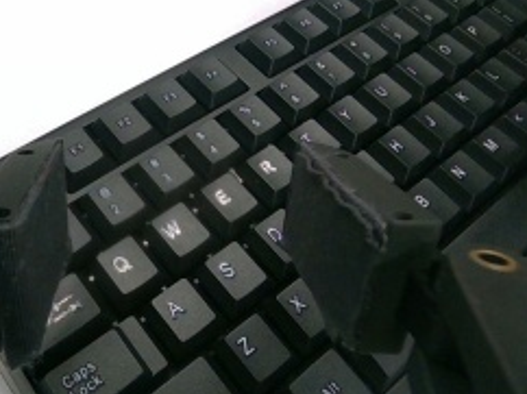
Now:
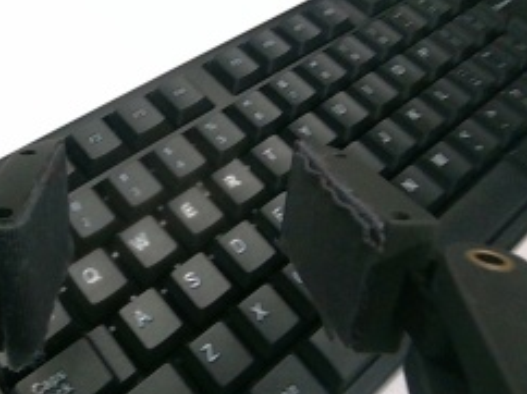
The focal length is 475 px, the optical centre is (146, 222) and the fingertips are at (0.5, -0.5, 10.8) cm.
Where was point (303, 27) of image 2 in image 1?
[342, 5]
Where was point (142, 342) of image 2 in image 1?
[175, 335]
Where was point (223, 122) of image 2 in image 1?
[257, 106]
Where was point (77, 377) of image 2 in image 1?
[107, 370]
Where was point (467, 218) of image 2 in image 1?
[520, 209]
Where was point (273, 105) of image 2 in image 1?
[310, 88]
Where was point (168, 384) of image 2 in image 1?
[202, 378]
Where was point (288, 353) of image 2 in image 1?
[327, 349]
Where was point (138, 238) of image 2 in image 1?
[170, 226]
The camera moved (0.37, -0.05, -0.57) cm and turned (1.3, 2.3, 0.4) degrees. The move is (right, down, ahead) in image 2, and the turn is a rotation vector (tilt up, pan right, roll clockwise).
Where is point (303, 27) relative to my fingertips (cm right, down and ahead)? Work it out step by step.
Same point in image 1: (342, 5)
Lens distortion: small
Corrected for the turn = (342, 5) rotated by (-1.3, -2.3, -0.4) degrees = (317, 20)
Shift in x = 317 - 303 = 14 px
Pixels from centre = 317 - 146 = 171 px
Depth = (focal length * move right - pixels from centre * move ahead) / shift = (475 * 0.37 - 171 * (-0.57)) / 14 = (175.75 - (-97.47)) / 14 = 273.22 / 14 = 19.5 cm
Right of the camera = (x - centre x) * depth / focal length = (303 - 146) * 19.5 / 475 = 6.4 cm
Down from the camera = (y - centre y) * depth / focal length = (27 - 222) * 19.5 / 475 = -8.0 cm
From the fingertips = (right, down, depth) - fingertips = (6.4, -8.0, 19.5) - (0.5, -0.5, 10.8) = (5.9, -7.5, 8.7) cm
Would closing now pinch that exact spot? no
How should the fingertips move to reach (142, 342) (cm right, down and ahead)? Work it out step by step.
Same point in image 1: (175, 335)
Lens distortion: small
Corrected for the turn = (175, 335) rotated by (-1.3, -2.3, -0.4) degrees = (157, 346)
Shift in x = 157 - 142 = 15 px
Pixels from centre = 157 - 146 = 11 px
Depth = (focal length * move right - pixels from centre * move ahead) / shift = (475 * 0.37 - 11 * (-0.57)) / 15 = (175.75 - (-6.27)) / 15 = 182.02 / 15 = 12.1 cm
Right of the camera = (x - centre x) * depth / focal length = (142 - 146) * 12.1 / 475 = -0.1 cm
Down from the camera = (y - centre y) * depth / focal length = (342 - 222) * 12.1 / 475 = 3.1 cm
From the fingertips = (right, down, depth) - fingertips = (-0.1, 3.1, 12.1) - (0.5, -0.5, 10.8) = (-0.6, 3.6, 1.3) cm
Would closing now pinch that exact spot? no
